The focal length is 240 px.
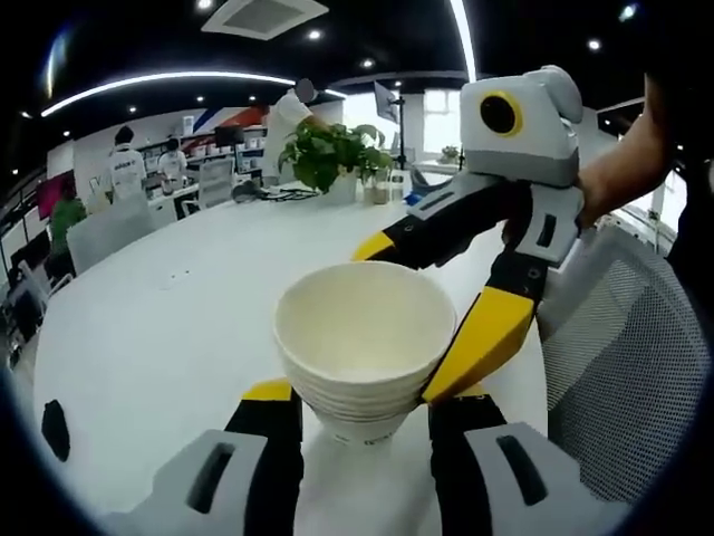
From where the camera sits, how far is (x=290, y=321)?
0.291 feet

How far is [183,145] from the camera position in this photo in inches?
141.45

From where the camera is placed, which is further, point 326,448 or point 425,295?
point 326,448

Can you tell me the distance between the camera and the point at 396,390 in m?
0.067

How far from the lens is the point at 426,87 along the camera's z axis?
4.324 m

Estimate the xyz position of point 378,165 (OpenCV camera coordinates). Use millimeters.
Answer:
(55, -341, 743)

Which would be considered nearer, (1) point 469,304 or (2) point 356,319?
(2) point 356,319

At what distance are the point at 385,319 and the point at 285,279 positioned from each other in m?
0.296

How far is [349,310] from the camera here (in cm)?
10.3

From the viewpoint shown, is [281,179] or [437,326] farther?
[281,179]

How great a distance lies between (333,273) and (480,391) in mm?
82

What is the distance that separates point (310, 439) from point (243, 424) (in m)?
0.118

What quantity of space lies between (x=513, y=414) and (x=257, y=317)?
31.2cm

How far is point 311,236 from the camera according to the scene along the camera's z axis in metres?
0.531

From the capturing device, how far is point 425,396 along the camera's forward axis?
6.9 centimetres

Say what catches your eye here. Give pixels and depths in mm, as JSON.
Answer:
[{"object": "white table", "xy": [167, 324], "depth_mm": 251}, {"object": "plant", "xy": [329, 151], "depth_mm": 649}]

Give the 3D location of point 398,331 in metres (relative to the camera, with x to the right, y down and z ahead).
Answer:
(0.016, 0.027, 0.097)

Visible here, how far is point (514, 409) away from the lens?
0.509 ft
